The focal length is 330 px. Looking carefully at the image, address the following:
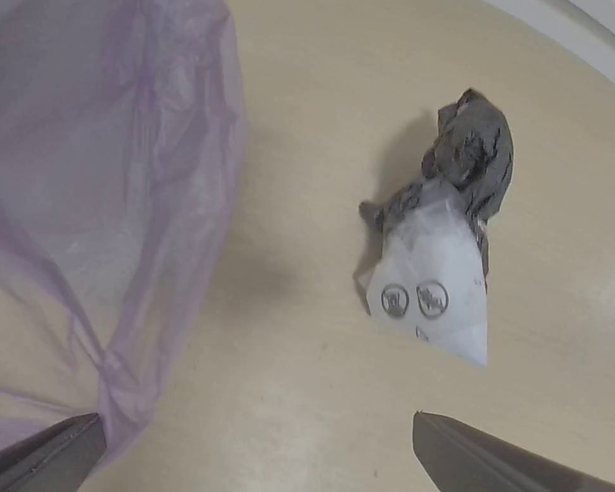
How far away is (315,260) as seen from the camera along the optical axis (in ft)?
0.904

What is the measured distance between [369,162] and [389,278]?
12.7cm

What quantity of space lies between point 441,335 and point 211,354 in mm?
165

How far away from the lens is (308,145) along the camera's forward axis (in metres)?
0.309

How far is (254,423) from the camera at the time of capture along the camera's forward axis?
0.229 metres

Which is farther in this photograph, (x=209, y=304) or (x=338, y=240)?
(x=338, y=240)

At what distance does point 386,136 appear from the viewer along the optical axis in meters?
0.326

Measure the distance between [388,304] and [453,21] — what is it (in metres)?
0.437

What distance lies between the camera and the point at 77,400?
0.194m

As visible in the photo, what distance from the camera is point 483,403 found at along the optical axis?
0.860 ft

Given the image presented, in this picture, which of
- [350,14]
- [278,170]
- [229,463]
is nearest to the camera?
[229,463]

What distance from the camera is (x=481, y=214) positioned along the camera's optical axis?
23.1cm

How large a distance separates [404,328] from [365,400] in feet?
0.233

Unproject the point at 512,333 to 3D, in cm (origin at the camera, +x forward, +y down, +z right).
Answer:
(28.5, 7.9, 19.5)

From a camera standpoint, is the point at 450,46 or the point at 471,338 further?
the point at 450,46

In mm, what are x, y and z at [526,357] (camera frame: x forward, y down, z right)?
(281, 102, 212)

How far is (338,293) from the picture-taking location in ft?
0.887

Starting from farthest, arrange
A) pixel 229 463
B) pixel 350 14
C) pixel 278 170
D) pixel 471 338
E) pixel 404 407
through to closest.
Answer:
pixel 350 14 → pixel 278 170 → pixel 404 407 → pixel 229 463 → pixel 471 338

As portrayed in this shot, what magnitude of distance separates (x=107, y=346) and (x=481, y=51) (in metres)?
0.557

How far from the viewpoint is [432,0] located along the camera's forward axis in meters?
0.427

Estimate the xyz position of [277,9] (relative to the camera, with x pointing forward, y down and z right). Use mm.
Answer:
(367, -300, -28)

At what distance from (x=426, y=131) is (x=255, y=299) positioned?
0.246 m

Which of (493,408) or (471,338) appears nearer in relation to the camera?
(471,338)
